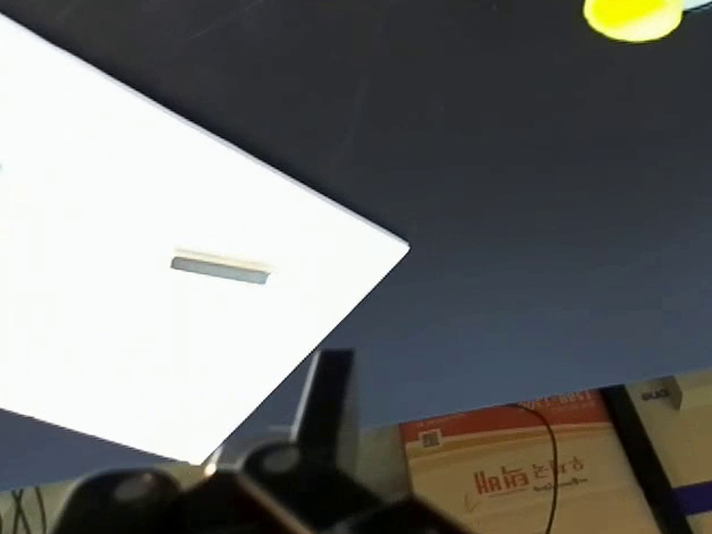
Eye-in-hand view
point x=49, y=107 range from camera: 15in.
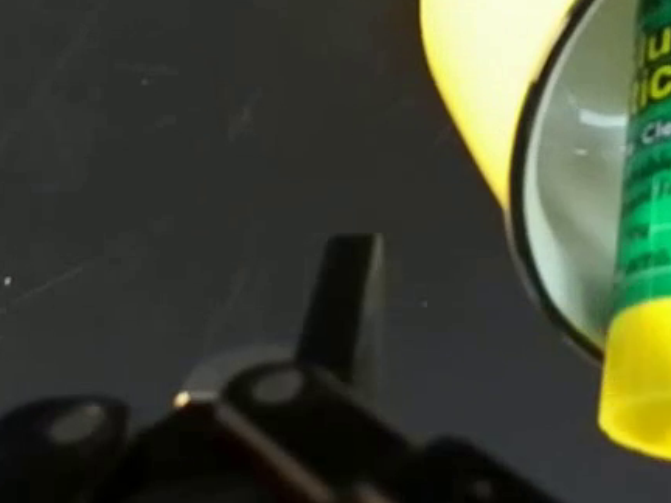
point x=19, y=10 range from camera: 9in.
